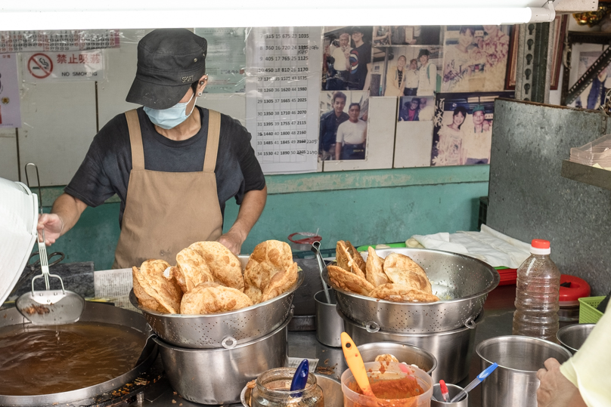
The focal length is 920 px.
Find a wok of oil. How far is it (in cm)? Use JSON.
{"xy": [41, 359], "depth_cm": 183.7}
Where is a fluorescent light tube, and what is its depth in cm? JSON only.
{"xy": [197, 6], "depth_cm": 163.3}
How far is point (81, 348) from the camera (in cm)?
188.3
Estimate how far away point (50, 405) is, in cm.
167.6
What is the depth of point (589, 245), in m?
2.46
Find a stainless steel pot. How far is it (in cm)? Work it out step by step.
Position in the image: (221, 323)
Edges: (155, 332), (290, 311)
Size in the image = sqrt((290 - 155)**2 + (332 - 311)**2) = 137 px
Real size ~ 25.1 cm
Distance from the camera = focal length * real size / size in the image = 920 * 25.1 / 137 = 168.6 cm
